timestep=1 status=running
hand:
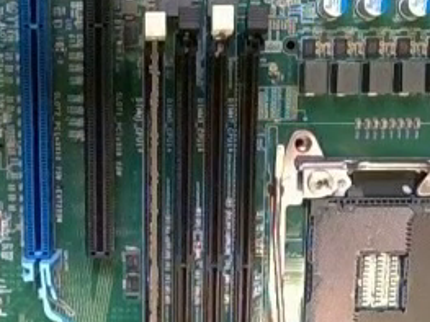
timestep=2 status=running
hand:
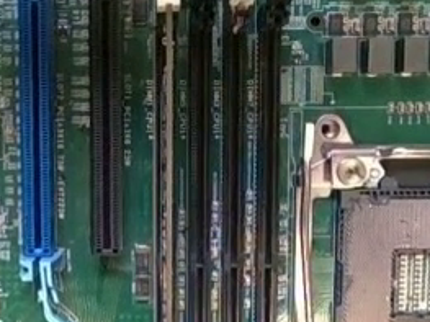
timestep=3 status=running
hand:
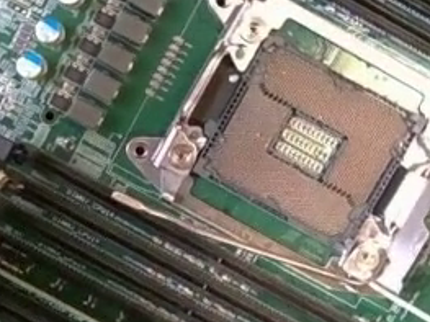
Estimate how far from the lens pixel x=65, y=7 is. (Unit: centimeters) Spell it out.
twenty-one centimetres
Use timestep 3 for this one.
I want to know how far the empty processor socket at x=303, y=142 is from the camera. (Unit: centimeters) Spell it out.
twenty-two centimetres
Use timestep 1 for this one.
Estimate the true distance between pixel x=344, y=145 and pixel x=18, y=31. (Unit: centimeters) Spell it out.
eleven centimetres
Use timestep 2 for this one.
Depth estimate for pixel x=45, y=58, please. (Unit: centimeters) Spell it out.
eighteen centimetres
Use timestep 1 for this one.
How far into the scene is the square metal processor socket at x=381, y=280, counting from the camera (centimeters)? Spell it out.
twenty-three centimetres
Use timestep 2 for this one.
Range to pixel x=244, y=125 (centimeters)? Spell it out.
twenty centimetres
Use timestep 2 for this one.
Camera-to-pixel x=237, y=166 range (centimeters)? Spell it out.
twenty centimetres
